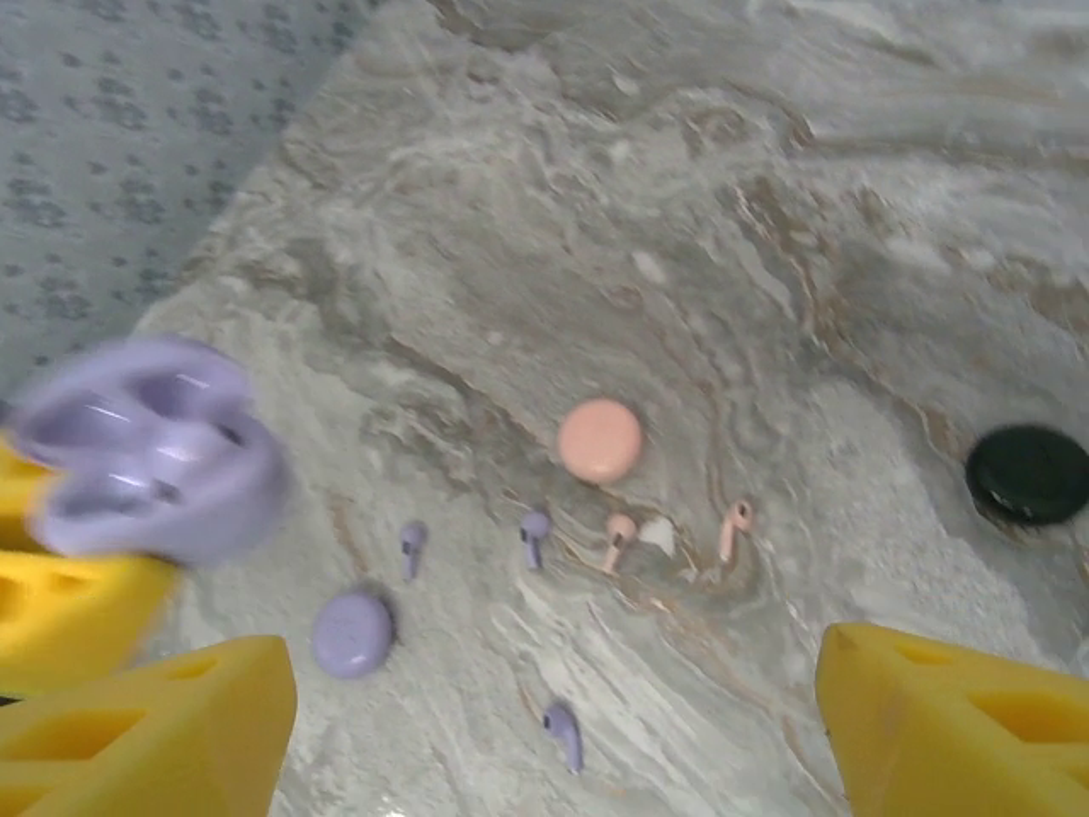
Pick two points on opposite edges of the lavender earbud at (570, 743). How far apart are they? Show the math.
Physical size ~ 3.2 cm
Edge pixels: (550, 707), (583, 764)
Size in pixels = sqrt((583 - 550)**2 + (764 - 707)**2) = 66 px
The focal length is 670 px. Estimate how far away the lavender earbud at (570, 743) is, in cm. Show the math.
Depth = focal length * physical size / size in pixels = 670 * 3.2 / 66 = 32.5 cm
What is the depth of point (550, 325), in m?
0.448
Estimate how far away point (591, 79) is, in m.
0.537
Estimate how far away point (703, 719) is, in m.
0.319
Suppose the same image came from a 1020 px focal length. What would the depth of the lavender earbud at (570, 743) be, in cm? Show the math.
Depth = focal length * physical size / size in pixels = 1020 * 3.2 / 66 = 49.5 cm
